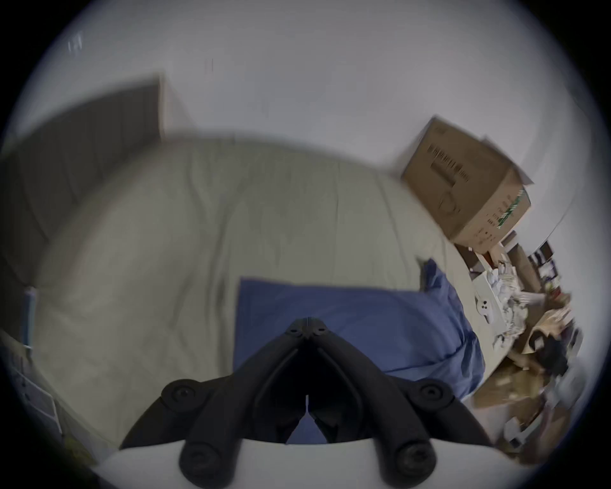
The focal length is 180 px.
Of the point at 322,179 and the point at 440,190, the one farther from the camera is the point at 440,190.
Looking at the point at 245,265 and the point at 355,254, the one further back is the point at 355,254.
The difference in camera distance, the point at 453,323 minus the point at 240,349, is 0.14 m.
